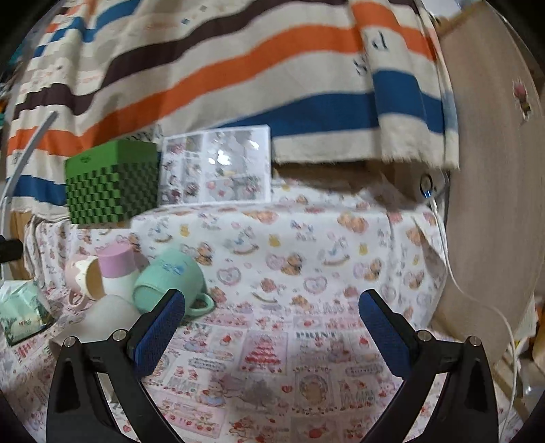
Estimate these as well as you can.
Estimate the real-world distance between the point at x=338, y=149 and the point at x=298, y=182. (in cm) approximately 11.6 centimeters
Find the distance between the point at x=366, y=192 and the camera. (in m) approximately 0.353 meters
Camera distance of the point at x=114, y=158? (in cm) approximately 24.3 centimeters
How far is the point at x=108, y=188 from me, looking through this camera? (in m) approximately 0.257 meters
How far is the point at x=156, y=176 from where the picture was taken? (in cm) approximately 37.0 centimeters
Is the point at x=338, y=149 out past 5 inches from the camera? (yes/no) yes
